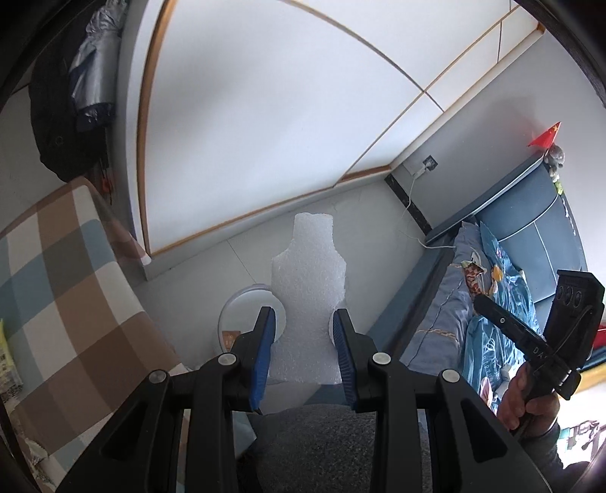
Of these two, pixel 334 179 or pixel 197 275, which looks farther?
pixel 334 179

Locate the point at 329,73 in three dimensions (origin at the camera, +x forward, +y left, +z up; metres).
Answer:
(0.313, -0.048, 0.326)

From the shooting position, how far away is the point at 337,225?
1.06m

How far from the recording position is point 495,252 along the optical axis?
0.79 meters

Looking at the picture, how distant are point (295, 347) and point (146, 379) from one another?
0.07 meters

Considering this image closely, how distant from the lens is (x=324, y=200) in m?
1.10

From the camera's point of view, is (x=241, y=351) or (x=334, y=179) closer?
(x=241, y=351)

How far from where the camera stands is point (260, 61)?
223 mm

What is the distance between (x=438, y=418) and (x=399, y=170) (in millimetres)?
1692

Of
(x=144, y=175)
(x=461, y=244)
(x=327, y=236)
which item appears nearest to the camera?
(x=327, y=236)

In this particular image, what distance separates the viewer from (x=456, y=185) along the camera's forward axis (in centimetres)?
123.4

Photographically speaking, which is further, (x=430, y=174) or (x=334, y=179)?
(x=430, y=174)

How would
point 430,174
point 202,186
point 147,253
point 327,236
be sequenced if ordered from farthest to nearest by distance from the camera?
point 430,174
point 147,253
point 202,186
point 327,236

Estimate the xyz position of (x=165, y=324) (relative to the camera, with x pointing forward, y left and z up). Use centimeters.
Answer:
(54.5, 37.4, -18.0)

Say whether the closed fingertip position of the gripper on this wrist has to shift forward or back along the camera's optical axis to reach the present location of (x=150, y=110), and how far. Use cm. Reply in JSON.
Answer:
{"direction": "forward", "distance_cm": 5.8}

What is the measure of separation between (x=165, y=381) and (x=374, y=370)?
0.07 meters

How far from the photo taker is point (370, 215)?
1.24m

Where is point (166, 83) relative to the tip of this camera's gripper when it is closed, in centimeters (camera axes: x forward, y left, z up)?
(4.2, 15.1, 23.0)

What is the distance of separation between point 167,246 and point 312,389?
23.19 inches

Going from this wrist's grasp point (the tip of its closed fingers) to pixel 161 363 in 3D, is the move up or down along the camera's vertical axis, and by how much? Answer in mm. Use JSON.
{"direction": "down", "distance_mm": 64}

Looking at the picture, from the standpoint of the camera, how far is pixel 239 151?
1.287 feet

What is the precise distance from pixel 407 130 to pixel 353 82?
2.414 ft

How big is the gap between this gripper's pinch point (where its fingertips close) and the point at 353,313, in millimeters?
789

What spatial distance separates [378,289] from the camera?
99.8cm

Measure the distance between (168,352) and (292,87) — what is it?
0.41 meters

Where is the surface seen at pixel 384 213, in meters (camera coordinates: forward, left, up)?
(1.336, -0.498, 0.276)

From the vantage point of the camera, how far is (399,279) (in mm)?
1105
